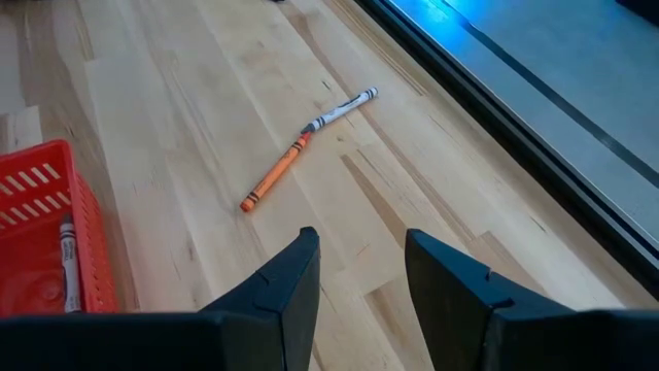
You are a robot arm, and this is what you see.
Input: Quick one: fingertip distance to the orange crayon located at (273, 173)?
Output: 17.8 cm
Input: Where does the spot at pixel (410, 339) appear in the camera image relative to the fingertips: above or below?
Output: below
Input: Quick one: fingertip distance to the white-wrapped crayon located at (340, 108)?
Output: 22.8 cm
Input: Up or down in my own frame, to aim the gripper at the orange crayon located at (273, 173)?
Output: down
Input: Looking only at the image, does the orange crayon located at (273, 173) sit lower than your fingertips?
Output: no
